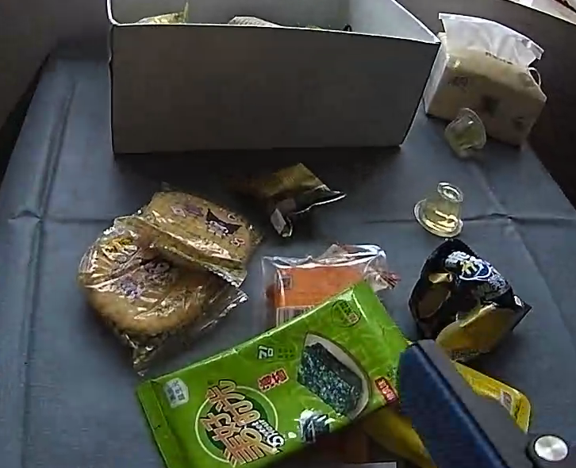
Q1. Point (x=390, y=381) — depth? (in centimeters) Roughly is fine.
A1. 25cm

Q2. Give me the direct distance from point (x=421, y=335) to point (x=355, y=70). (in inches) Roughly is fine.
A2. 9in

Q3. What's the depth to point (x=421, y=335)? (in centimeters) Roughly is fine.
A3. 34cm

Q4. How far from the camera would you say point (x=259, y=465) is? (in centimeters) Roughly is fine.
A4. 23cm

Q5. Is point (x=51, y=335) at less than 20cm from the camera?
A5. No

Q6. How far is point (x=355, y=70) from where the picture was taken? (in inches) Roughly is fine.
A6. 16in

